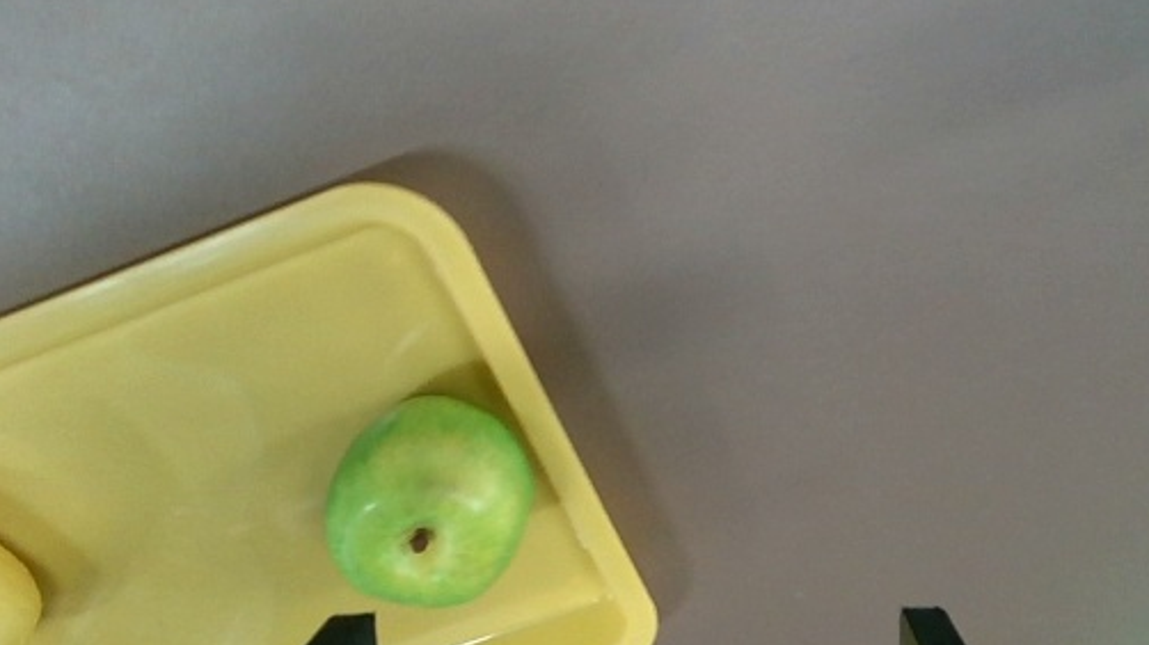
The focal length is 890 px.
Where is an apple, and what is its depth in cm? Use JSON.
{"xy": [431, 499], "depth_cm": 32.6}
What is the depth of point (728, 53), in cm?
33.5
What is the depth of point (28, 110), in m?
0.32
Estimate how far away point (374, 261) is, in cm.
35.1
